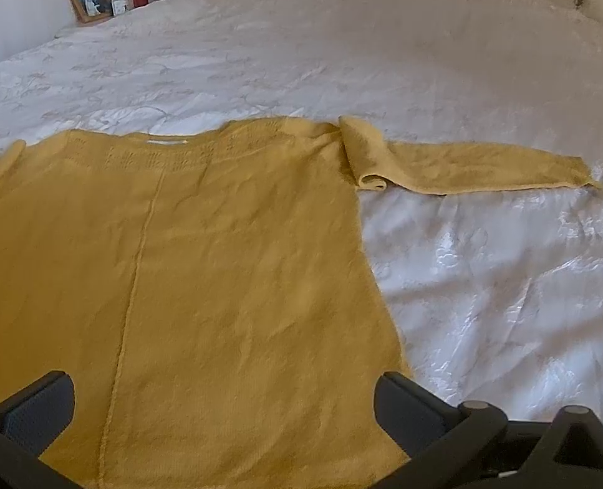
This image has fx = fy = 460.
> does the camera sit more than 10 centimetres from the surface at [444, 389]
Yes.
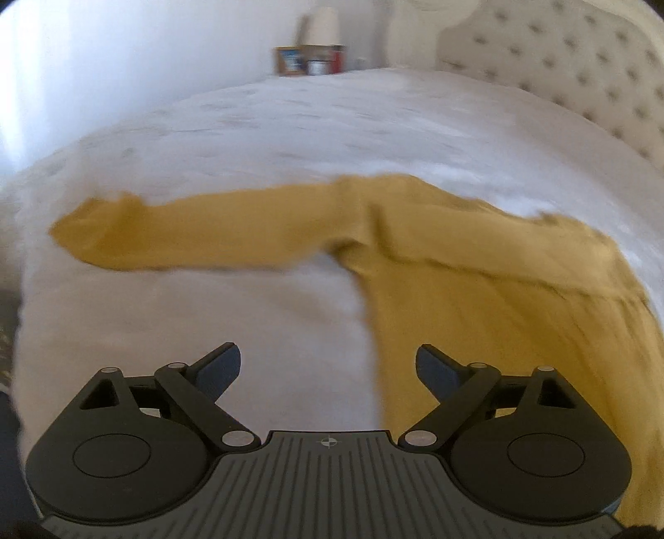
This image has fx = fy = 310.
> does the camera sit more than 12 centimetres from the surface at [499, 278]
Yes.
